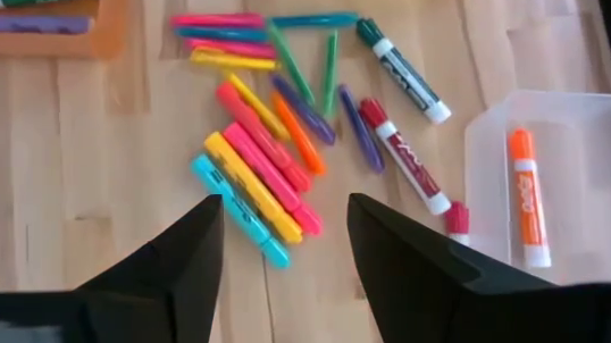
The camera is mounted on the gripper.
Given the yellow marker at (218,147) and the orange marker at (521,143), which one is closer to the end-effector's fingertips?
yellow marker
To move the purple marker at (311,118) onto the spot where the yellow marker at (218,147) is, which way and how far in camera left/right, up/down and forward/back? Give it in centimeters.
left: 8.4, down: 2.6, back: 1.3
